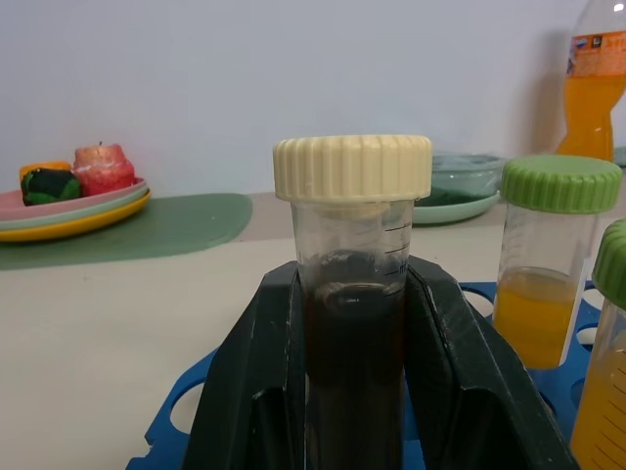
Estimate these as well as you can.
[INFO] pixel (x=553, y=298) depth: 0.13 m
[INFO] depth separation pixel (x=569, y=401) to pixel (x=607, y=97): 0.31 m
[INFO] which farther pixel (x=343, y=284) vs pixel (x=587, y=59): pixel (x=587, y=59)
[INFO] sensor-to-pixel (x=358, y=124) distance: 0.54 m
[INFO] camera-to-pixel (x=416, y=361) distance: 0.08 m
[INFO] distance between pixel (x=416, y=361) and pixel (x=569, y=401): 0.10 m
